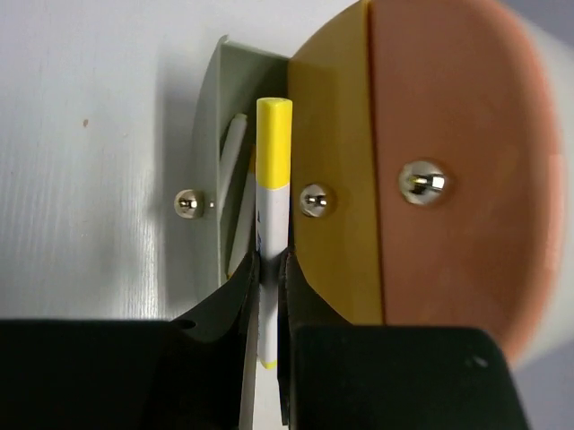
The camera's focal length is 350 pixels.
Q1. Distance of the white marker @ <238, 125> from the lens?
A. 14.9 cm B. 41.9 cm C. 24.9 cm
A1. C. 24.9 cm

